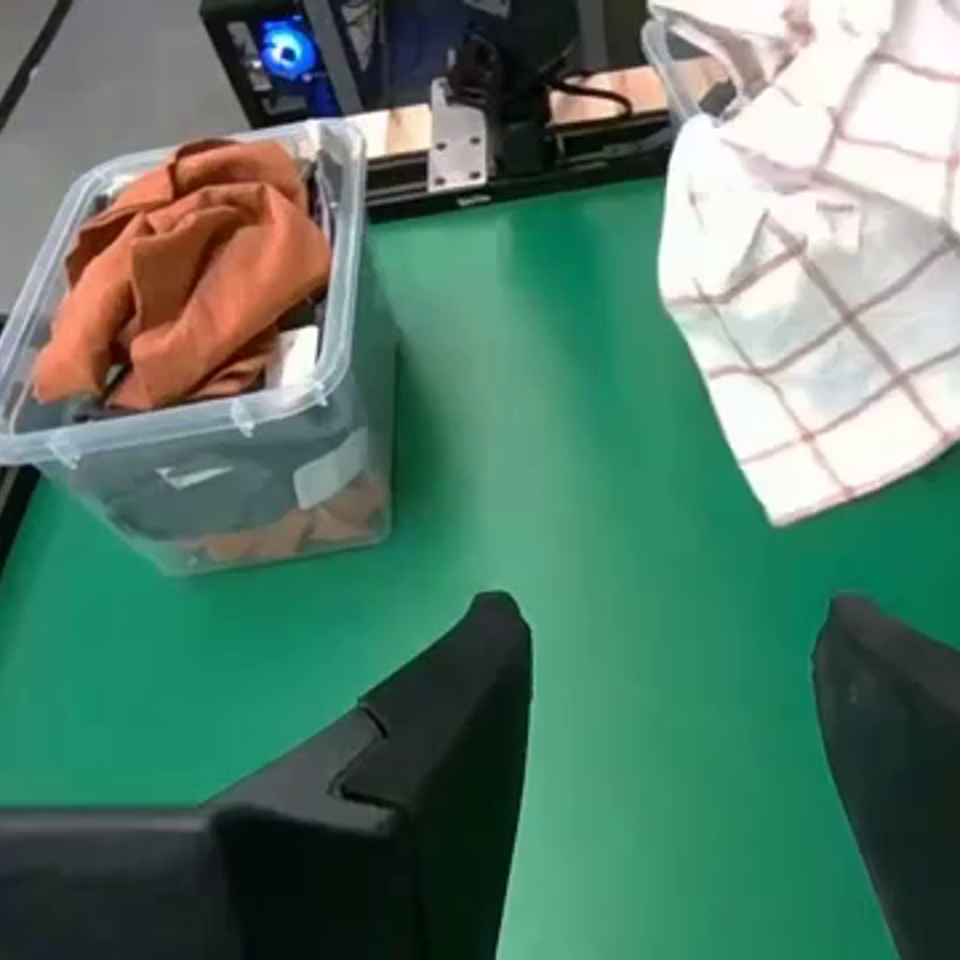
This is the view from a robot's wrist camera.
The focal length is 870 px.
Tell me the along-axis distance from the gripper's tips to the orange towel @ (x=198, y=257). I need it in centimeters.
Roughly 38.6cm
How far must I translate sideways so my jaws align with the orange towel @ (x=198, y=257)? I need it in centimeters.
Left: 22.5cm
